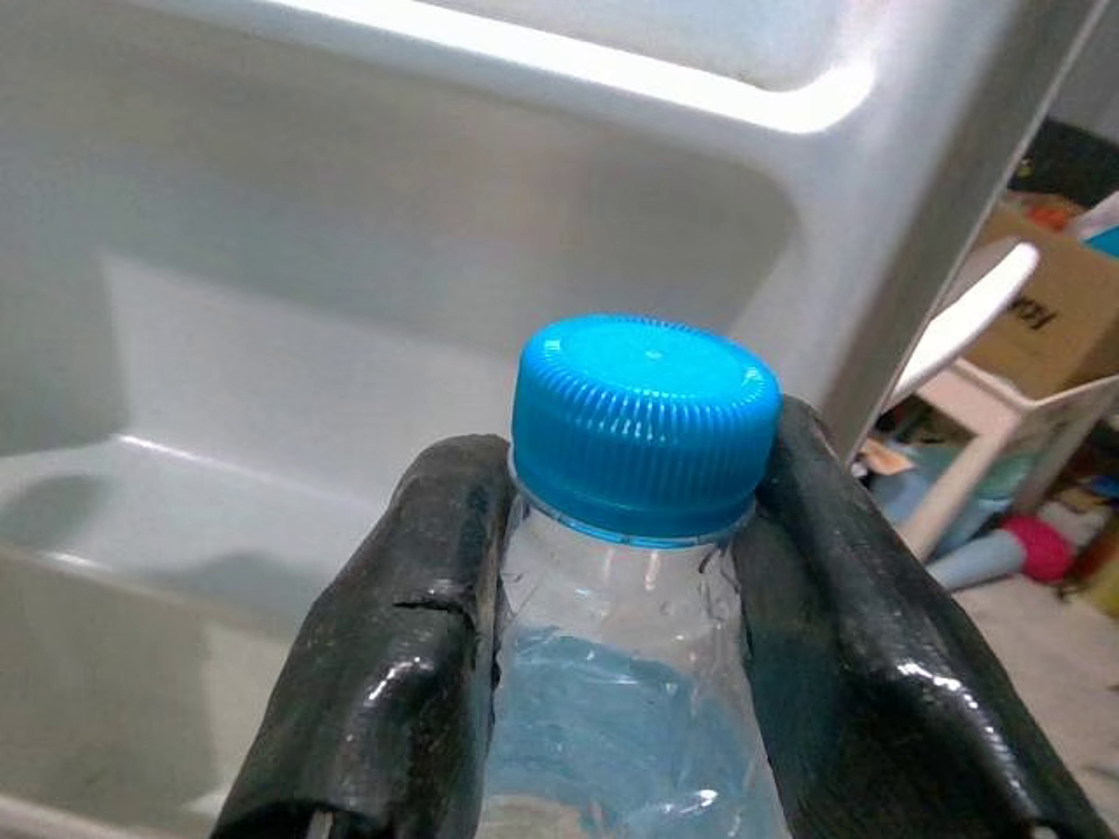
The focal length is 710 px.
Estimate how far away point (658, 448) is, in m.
0.067
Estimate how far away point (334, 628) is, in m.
0.060
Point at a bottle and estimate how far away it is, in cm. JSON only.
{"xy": [661, 455], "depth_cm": 6.8}
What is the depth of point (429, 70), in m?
0.155
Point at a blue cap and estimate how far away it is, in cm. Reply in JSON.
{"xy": [642, 418], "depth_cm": 6.7}
